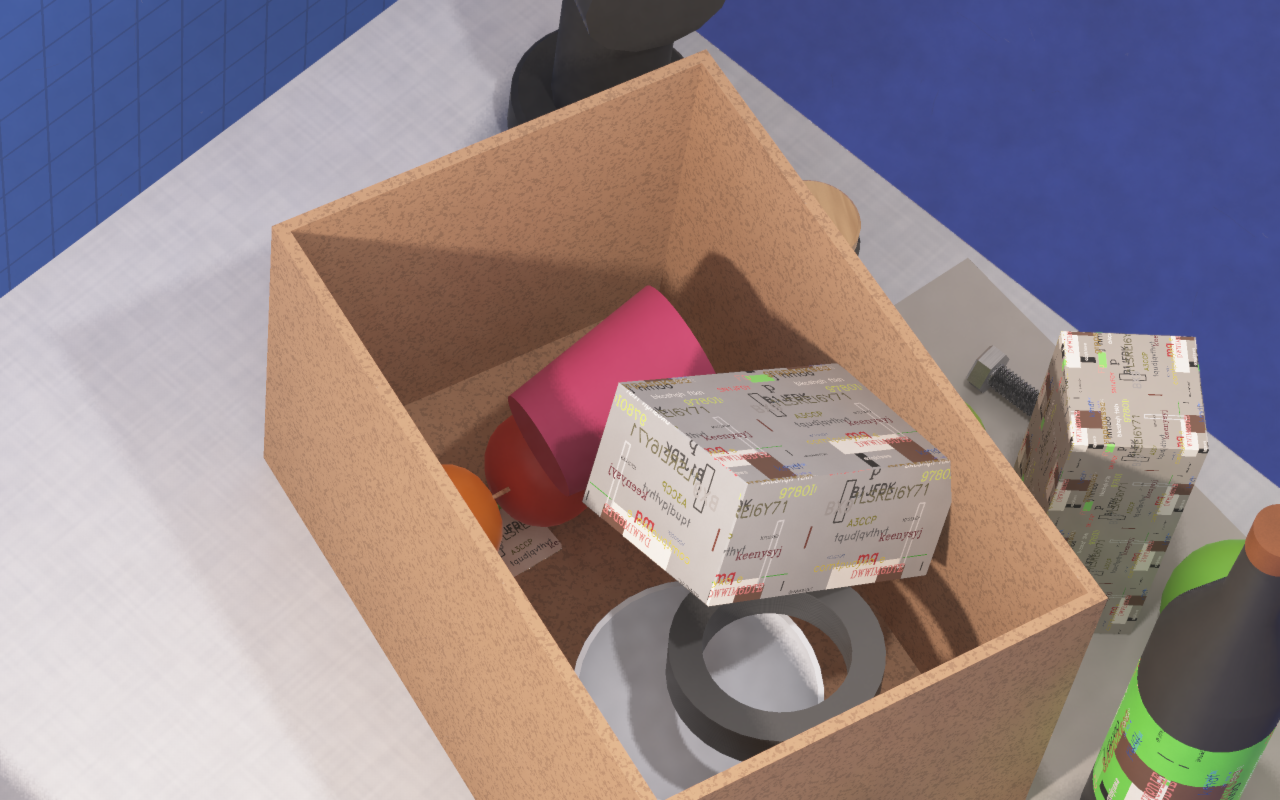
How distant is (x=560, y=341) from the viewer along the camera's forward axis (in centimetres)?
214.7

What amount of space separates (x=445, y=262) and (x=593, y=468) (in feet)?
0.57

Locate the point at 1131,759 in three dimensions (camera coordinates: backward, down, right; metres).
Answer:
(-1.919, 0.184, 0.251)

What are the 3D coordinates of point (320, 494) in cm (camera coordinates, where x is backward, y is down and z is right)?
(-201.6, 5.1, -17.2)

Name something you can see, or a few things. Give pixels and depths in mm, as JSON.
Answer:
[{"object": "box", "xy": [1117, 456], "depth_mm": 1927}, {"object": "cup", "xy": [591, 381], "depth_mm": 1970}]

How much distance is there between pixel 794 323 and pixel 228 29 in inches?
14.86

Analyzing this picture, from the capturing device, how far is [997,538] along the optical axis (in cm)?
190.0

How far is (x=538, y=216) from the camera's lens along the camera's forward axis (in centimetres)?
202.6

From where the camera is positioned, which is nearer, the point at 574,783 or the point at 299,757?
the point at 574,783

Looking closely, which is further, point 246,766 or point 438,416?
point 438,416

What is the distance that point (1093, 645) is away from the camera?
207.6cm

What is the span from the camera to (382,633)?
79.36 inches

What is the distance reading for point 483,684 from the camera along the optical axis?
189.2cm

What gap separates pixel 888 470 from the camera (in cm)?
188.5

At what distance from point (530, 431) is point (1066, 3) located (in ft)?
4.47

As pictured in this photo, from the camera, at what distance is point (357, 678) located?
2017 mm

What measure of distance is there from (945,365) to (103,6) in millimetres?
527

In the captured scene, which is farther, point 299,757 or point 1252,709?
point 299,757
